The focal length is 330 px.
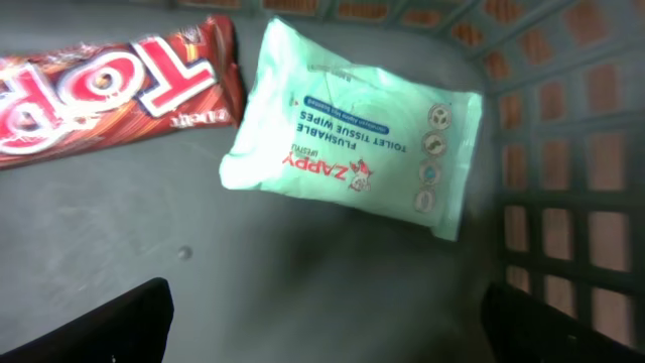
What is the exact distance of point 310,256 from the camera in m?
0.187

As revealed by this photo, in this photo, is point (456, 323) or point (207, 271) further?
point (456, 323)

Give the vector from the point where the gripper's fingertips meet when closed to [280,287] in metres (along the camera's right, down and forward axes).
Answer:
(-0.023, 0.025, 0.087)

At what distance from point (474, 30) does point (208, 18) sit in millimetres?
142

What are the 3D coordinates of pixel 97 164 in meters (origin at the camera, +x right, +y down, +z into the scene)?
(-0.113, -0.009, 0.161)

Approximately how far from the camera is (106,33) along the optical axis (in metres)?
0.156

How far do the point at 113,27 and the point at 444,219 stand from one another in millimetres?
208

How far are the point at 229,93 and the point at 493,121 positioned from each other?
0.162 meters

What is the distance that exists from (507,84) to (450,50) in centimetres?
3.8

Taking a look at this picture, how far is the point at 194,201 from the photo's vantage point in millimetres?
172

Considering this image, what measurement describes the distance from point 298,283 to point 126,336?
0.115 m

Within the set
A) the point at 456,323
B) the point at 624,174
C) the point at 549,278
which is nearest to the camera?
the point at 624,174

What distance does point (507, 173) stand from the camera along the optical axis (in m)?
0.204

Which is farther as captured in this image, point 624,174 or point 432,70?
point 432,70

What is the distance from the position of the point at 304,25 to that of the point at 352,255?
132 millimetres

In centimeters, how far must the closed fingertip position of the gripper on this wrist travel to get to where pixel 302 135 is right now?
9.1

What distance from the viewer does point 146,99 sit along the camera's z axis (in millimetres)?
150

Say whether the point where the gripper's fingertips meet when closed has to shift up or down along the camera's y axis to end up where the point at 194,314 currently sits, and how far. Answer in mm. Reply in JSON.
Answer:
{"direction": "down", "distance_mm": 35}

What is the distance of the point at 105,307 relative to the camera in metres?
0.074

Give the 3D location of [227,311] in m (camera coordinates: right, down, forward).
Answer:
(-0.052, 0.069, 0.174)

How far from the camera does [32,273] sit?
153 mm

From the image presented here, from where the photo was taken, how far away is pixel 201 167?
6.83 inches

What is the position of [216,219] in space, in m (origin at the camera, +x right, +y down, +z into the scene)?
(-0.058, 0.020, 0.175)

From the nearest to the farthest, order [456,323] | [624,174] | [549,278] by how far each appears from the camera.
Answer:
[624,174] → [549,278] → [456,323]

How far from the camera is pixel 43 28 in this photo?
149 millimetres

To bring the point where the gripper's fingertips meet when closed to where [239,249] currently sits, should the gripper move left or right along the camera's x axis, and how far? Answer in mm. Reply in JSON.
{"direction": "left", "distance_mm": 45}

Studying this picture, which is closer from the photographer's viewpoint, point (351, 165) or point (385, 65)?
point (351, 165)
